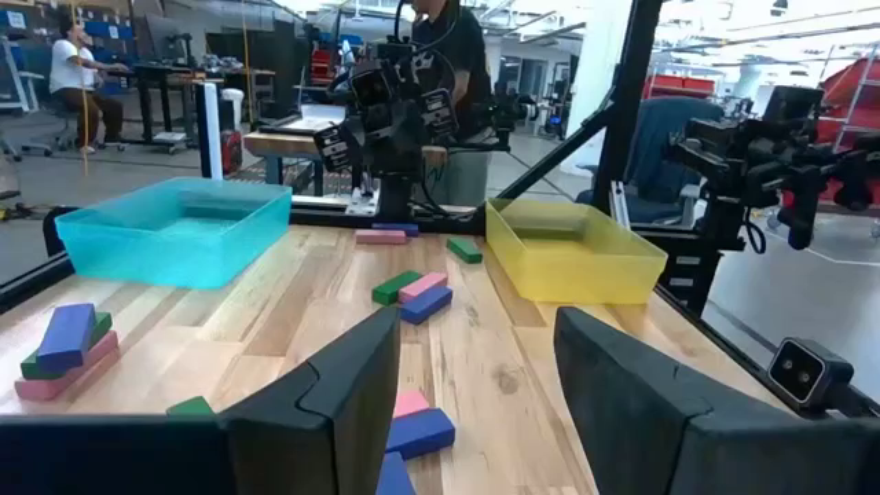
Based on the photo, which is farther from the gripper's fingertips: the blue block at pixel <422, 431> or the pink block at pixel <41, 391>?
pink block
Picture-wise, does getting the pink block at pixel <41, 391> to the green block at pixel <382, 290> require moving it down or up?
up
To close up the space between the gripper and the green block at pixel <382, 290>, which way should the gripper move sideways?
left
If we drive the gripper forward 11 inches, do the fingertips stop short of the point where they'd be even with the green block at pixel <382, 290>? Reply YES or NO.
YES
